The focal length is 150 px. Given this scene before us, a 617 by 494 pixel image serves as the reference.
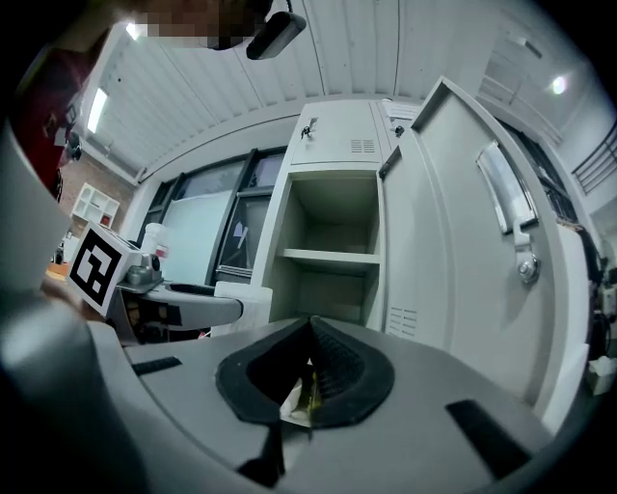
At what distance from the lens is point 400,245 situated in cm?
23.5

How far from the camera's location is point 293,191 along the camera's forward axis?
443mm

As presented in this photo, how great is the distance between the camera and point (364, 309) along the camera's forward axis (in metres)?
0.492

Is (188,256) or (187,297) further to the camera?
(188,256)

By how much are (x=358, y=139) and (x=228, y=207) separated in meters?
1.395

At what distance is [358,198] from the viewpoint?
0.484 meters

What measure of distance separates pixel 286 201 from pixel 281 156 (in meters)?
1.599

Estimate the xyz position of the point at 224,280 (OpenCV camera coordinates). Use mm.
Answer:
(-757, 312, 1146)

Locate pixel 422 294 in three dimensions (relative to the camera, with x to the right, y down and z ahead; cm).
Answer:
(14.5, 6.5, 15.6)

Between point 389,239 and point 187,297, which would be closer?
point 187,297

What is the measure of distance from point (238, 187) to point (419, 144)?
1.630 meters

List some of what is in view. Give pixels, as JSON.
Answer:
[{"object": "locker door", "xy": [453, 270]}]

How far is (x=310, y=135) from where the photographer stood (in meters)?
0.429

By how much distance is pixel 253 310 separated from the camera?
151 mm

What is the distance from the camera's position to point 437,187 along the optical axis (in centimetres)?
15.5

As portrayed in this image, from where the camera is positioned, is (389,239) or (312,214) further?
(312,214)

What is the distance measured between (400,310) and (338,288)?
0.458 meters

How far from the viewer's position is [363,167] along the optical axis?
34.5 cm
